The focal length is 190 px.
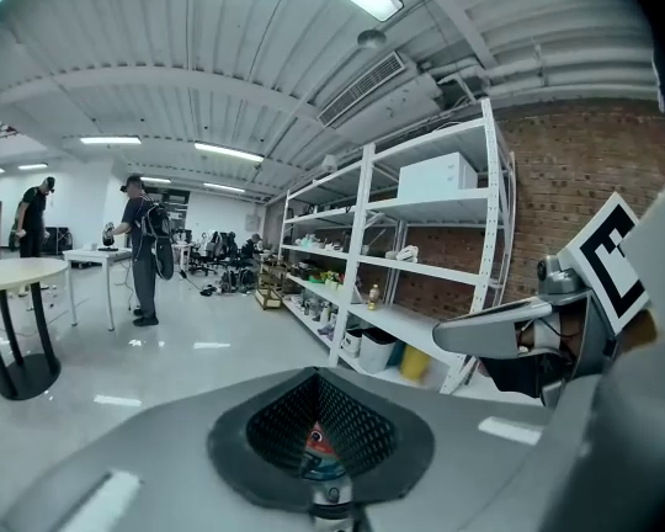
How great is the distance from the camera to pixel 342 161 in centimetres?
293.8

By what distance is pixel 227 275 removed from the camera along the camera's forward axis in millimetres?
3159

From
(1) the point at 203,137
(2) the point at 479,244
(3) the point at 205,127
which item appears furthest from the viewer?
(1) the point at 203,137

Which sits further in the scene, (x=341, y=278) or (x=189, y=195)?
(x=189, y=195)

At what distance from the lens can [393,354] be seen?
1.358 metres

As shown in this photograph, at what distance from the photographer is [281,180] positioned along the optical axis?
5.093m

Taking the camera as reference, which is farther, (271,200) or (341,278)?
(271,200)

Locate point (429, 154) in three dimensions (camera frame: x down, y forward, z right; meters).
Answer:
(-0.831, 1.222, 0.724)

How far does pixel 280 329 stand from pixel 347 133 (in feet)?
8.703

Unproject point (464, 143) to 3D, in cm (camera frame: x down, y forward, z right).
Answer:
(-79.5, 97.1, 85.9)

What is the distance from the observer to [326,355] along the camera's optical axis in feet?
5.695

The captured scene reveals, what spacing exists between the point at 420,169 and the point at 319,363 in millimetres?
1746

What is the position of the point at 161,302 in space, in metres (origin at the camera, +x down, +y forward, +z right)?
(0.482, 1.997, -2.404)

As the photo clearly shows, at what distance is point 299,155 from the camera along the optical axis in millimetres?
3621

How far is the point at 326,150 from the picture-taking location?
332.5 cm

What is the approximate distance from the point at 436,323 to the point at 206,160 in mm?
5439

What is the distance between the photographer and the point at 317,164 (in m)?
3.969

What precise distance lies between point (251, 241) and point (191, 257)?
1906 mm

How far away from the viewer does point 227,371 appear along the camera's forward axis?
116.7 cm

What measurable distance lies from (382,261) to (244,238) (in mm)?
5649

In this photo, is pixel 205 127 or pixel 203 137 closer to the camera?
pixel 205 127

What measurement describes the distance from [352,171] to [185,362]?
2291 mm

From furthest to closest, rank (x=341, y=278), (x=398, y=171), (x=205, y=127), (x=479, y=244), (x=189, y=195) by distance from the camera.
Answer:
(x=189, y=195) → (x=205, y=127) → (x=341, y=278) → (x=398, y=171) → (x=479, y=244)
